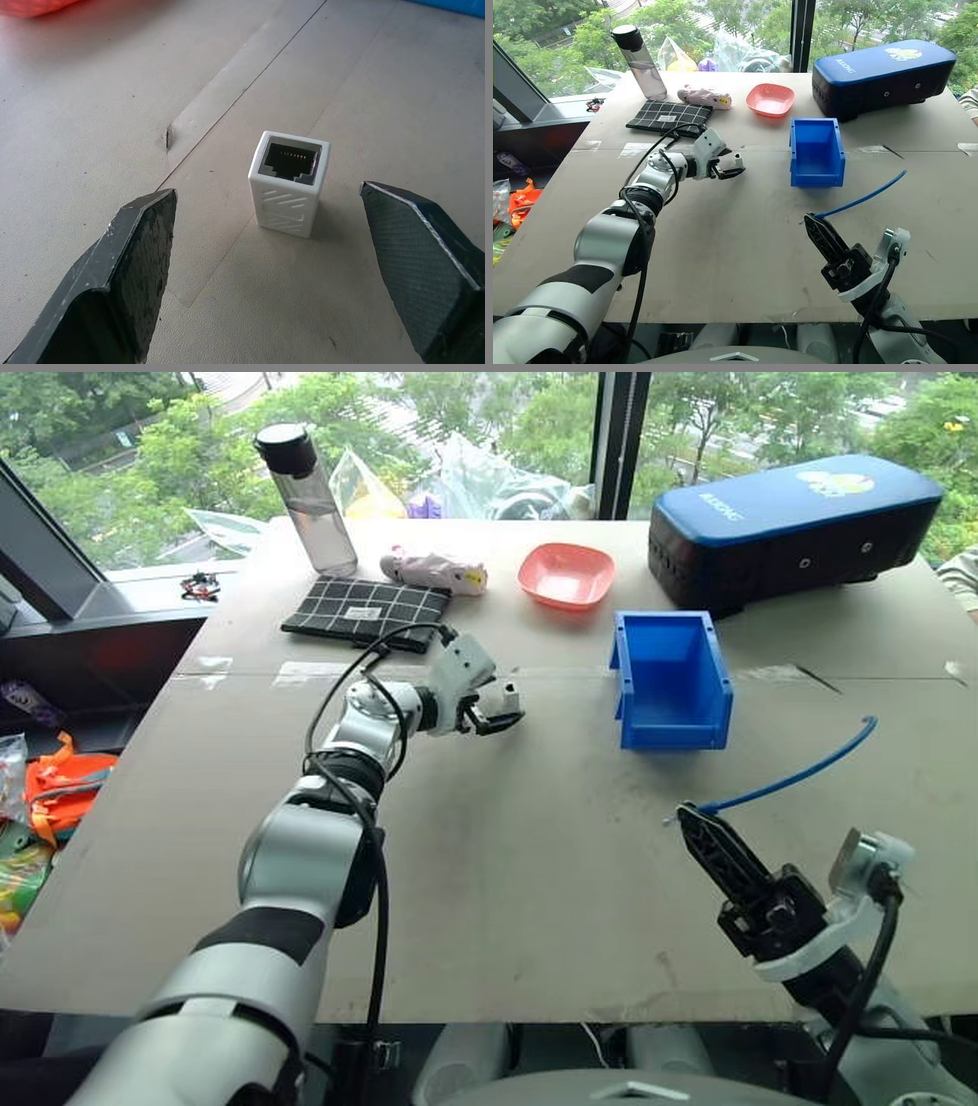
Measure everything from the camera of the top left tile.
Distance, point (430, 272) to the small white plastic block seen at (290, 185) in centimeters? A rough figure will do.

That's roughly 4cm.

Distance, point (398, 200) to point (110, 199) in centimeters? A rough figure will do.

That's roughly 11cm.

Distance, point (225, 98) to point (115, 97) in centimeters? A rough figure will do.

That's roughly 7cm.

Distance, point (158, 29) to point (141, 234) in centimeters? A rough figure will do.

That's roughly 18cm.

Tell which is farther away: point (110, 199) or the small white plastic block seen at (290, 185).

Point (110, 199) is more distant.

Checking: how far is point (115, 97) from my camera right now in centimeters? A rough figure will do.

The camera is 17cm from point (115, 97).

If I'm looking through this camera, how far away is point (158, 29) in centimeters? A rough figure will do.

20cm from the camera.

